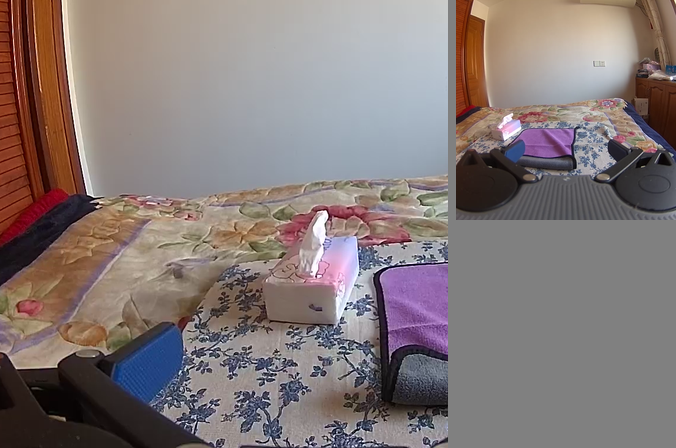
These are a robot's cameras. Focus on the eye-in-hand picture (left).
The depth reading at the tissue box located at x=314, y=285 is 48.3 centimetres.
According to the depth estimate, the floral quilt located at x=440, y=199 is 90.2 centimetres from the camera.
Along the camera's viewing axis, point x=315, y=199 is 101.7 centimetres out.
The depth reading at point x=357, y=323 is 48.2 centimetres.
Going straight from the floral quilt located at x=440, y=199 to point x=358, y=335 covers 58.9 centimetres.
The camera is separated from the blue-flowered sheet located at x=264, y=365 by 43.8 centimetres.
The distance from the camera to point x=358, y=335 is 45.6 centimetres.
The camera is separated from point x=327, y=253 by 55.1 centimetres.
